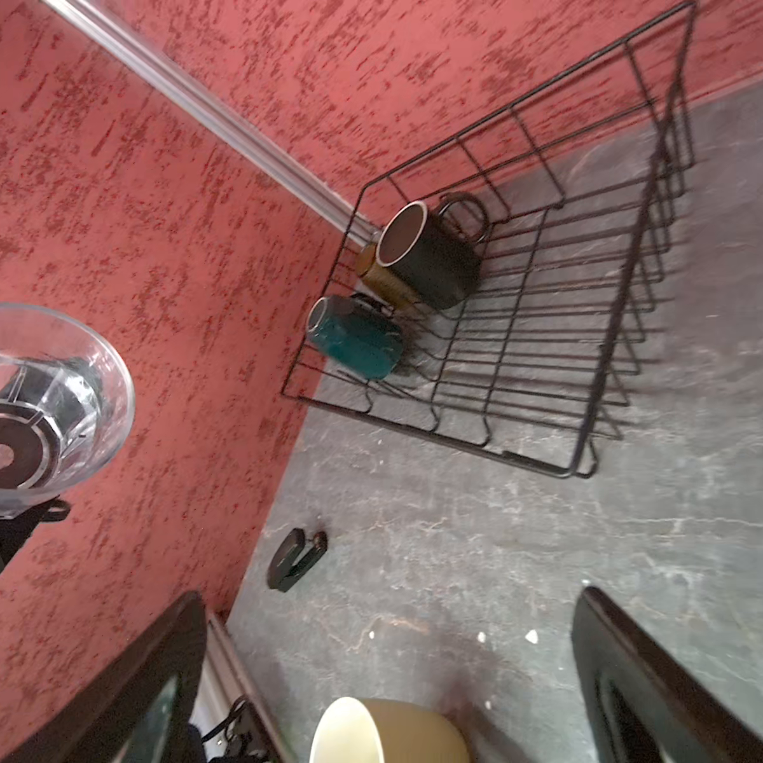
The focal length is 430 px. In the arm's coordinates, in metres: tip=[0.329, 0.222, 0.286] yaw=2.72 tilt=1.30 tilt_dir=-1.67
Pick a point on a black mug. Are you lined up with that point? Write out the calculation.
Black mug: pixel (430, 258)
Where the gripper would land, going straight down: (758, 703)
Gap right in the picture: about -0.107 m
Gap up in the picture: about 0.375 m
Picture right, in the arm's axes = (cos(yaw), sin(yaw)) = (cos(2.72), sin(2.72)) = (-0.912, 0.409)
Picture up, in the arm's axes = (-sin(yaw), cos(yaw)) = (-0.409, -0.912)
Move = gap right * picture right + gap up * picture up = -0.107 * (-0.912, 0.409) + 0.375 * (-0.409, -0.912) = (-0.056, -0.386) m
New position = tip + move = (0.329, 0.222) + (-0.056, -0.386) = (0.273, -0.164) m
Distance to move = sqrt((-0.056)^2 + (-0.386)^2) = 0.390 m
Lined up (within 0.02 m)? 0.390 >= 0.02, so no
